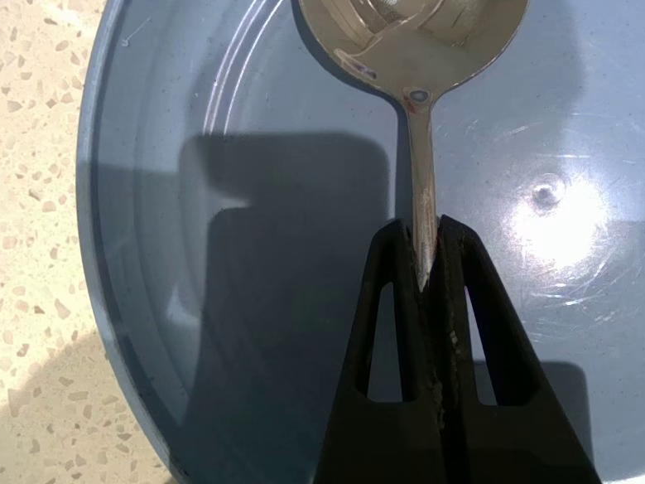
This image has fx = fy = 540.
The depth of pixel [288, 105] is 138 mm.
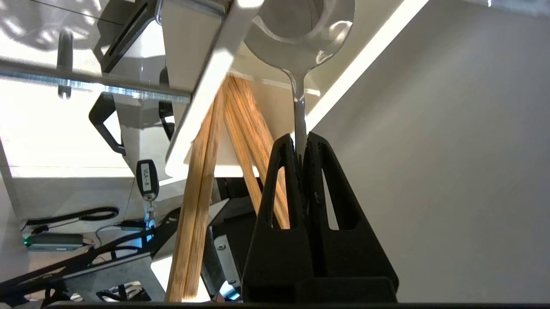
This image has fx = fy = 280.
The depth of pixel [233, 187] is 442 mm.
